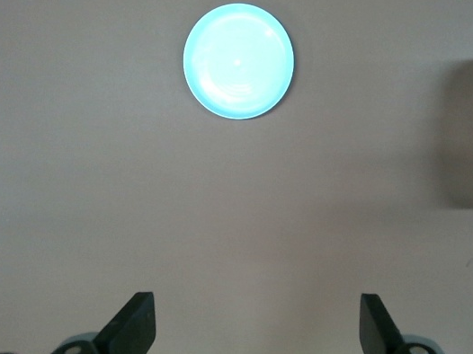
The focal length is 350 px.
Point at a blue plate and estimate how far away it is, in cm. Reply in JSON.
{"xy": [238, 54], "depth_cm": 58.5}
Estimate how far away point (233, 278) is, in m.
0.667
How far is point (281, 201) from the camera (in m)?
0.636
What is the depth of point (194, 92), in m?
0.592
